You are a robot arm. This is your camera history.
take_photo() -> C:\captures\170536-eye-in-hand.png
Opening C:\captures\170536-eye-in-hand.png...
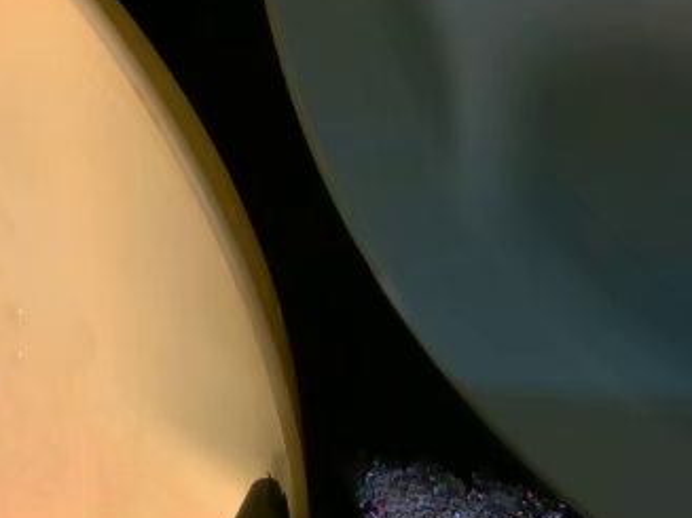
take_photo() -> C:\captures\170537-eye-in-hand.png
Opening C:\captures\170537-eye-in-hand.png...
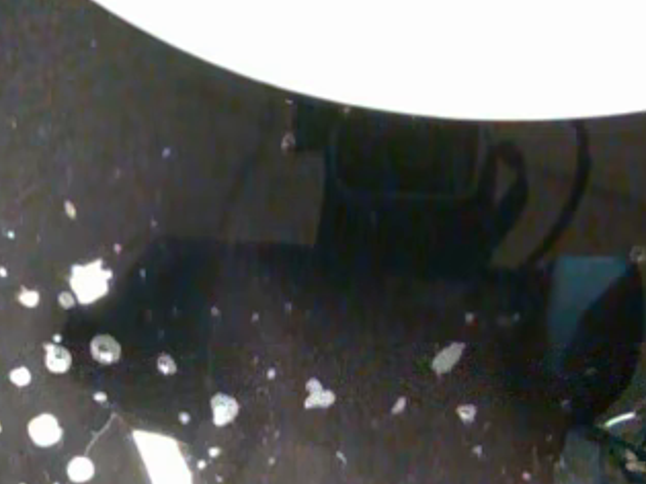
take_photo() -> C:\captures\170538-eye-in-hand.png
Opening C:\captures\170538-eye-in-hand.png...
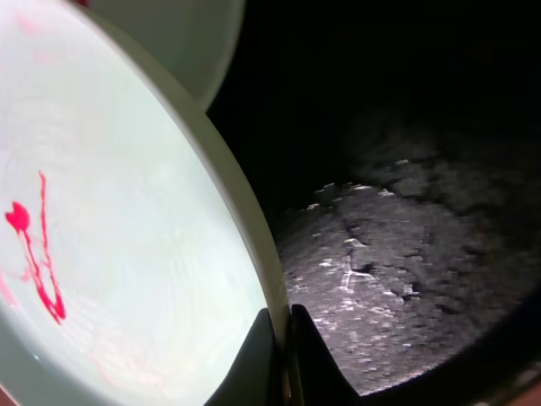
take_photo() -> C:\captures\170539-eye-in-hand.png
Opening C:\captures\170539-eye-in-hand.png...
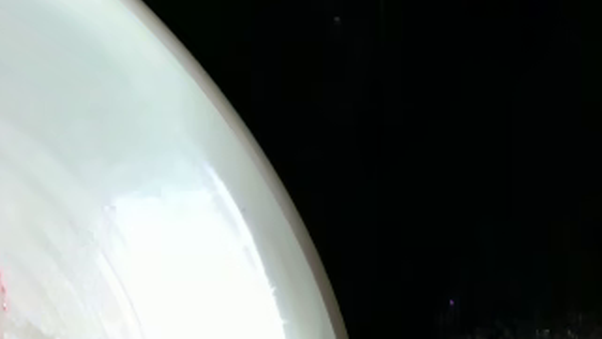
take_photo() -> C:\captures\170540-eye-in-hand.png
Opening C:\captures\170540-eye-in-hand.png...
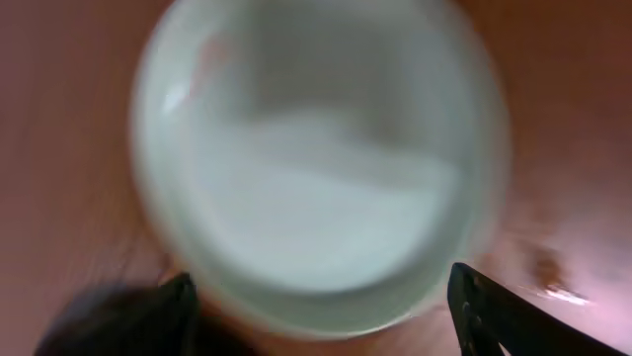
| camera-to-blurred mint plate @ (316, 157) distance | 17 cm |
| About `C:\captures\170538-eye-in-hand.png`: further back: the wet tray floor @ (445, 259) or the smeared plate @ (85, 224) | the wet tray floor |
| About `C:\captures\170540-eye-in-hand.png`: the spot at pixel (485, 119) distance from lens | 14 cm |
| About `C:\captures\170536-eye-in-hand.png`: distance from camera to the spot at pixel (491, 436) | 10 cm |
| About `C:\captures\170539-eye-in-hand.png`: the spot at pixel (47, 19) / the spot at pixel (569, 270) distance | 9 cm |
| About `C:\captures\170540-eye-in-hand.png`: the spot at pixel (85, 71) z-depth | 23 cm |
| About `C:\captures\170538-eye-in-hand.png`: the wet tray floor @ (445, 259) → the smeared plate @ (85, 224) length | 14 cm |
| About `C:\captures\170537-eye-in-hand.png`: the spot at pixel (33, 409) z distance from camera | 11 cm |
